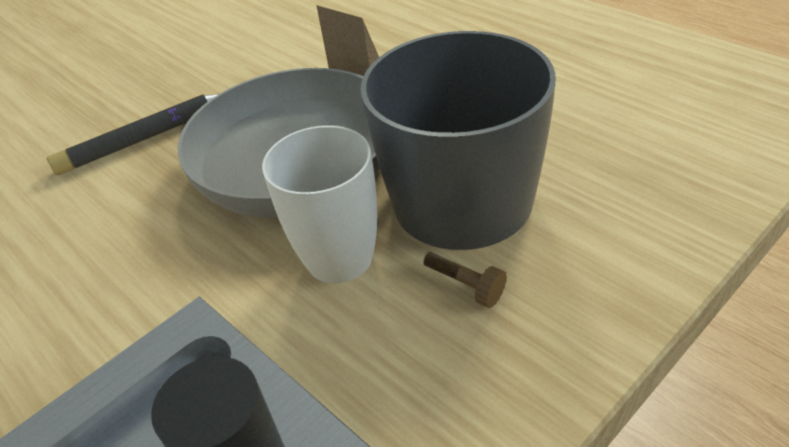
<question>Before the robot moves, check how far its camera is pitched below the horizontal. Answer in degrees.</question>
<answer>43 deg</answer>
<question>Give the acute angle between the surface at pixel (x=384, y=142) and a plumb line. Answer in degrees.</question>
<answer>4 deg</answer>
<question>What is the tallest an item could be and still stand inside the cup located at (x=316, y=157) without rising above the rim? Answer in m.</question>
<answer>0.062 m</answer>
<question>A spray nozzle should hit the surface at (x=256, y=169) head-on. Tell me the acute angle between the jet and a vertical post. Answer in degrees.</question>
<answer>0 deg</answer>
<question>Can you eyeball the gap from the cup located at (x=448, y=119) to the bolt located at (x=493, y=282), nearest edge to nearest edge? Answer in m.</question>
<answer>0.012 m</answer>
